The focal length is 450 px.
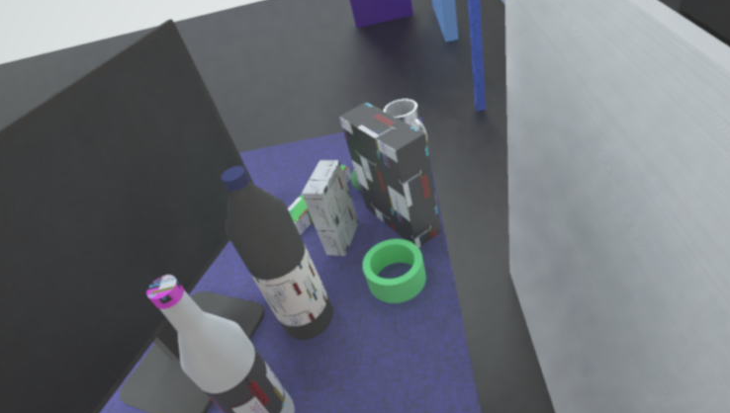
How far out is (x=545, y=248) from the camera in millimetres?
1003

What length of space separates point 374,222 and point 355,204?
7.8cm

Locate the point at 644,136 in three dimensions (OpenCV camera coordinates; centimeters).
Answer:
(29.8, -7.4, 48.2)

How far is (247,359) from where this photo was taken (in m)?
0.534

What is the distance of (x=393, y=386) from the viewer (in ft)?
2.104

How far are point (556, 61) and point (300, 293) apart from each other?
0.540 metres

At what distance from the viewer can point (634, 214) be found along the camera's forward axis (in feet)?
1.761

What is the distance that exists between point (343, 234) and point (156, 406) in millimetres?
405

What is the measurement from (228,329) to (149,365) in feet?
1.087

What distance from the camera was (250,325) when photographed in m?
0.767

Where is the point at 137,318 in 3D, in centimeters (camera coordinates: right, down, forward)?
(-32.2, 15.9, 64.6)

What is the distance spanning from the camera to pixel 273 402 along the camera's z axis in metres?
0.590

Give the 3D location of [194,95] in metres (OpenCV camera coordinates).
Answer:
(-0.264, -0.172, 0.707)

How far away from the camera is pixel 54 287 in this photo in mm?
537

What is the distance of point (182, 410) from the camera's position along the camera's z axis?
67.7 cm

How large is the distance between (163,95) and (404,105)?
1.764ft

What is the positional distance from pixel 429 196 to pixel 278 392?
0.389m

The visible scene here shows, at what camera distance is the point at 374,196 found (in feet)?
2.827
